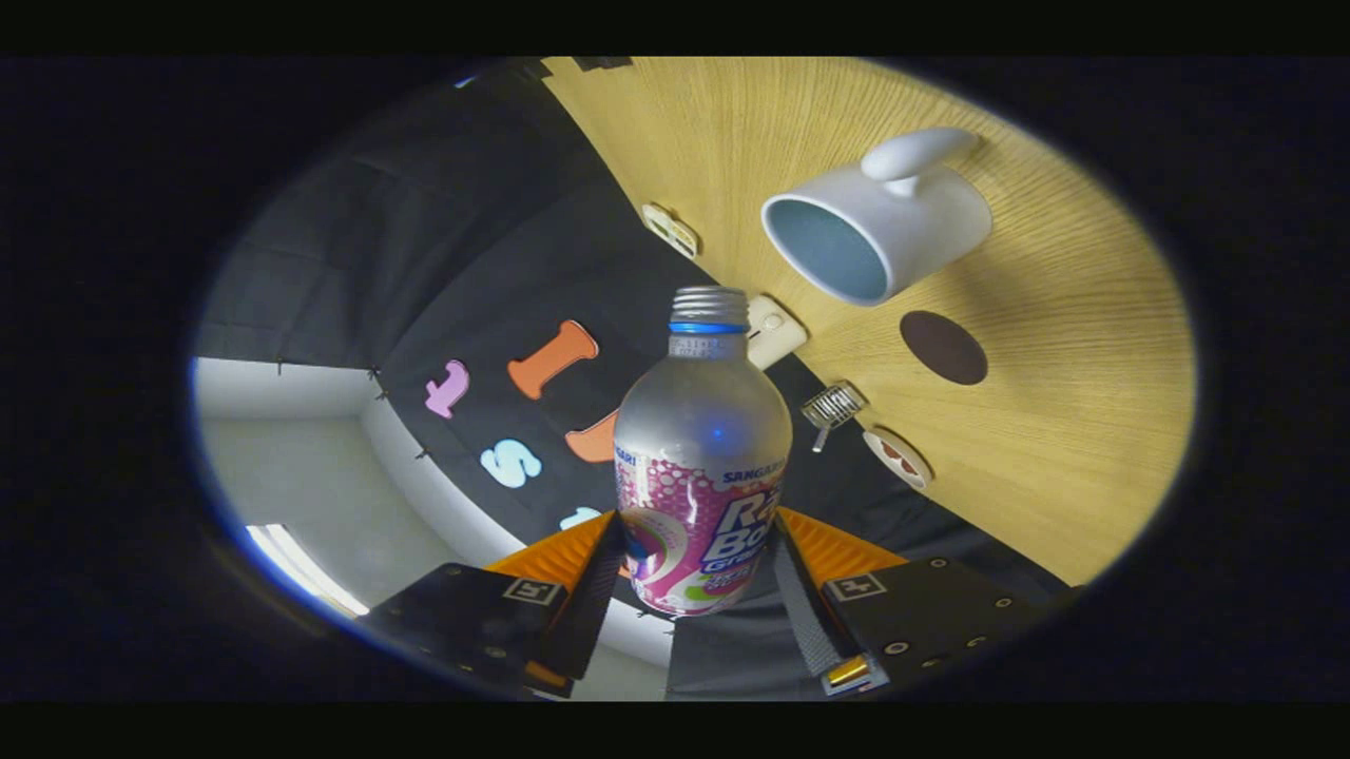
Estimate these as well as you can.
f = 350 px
> Image question: is the bottle up or down from the white cup?
Down
> In which direction, left or right, would the white cup need to slide to be horizontally centred in this wrist-camera image?
Left
> Does the bottle measure over 4 inches across? True or false?
False
